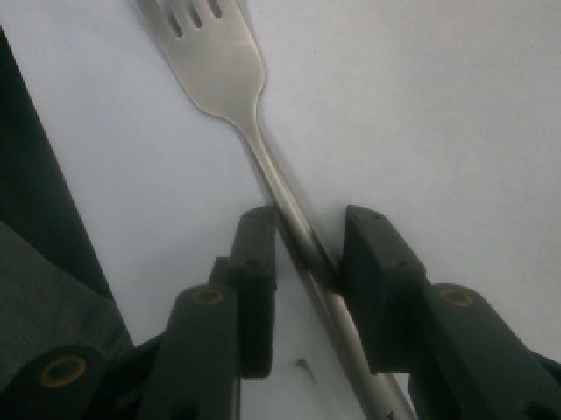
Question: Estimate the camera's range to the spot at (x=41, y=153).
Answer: 15.5 cm

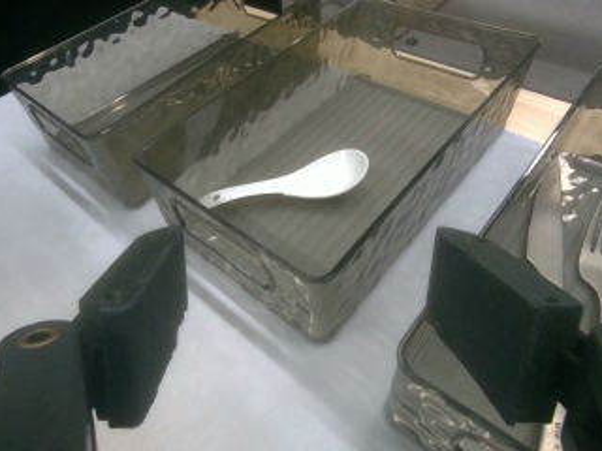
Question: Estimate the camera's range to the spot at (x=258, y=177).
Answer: 33.8 cm

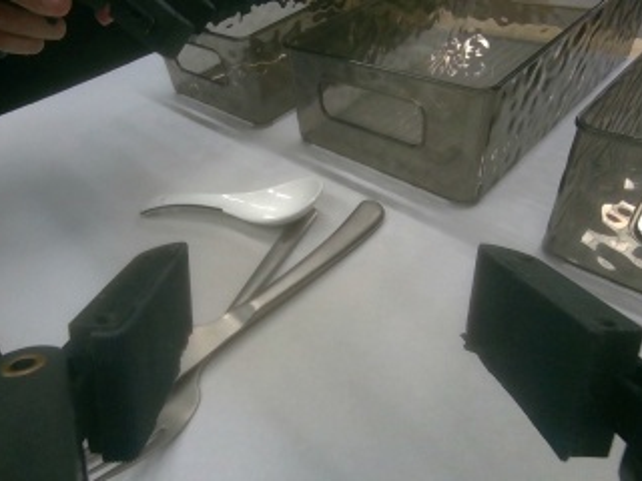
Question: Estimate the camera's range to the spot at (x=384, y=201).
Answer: 28.6 cm

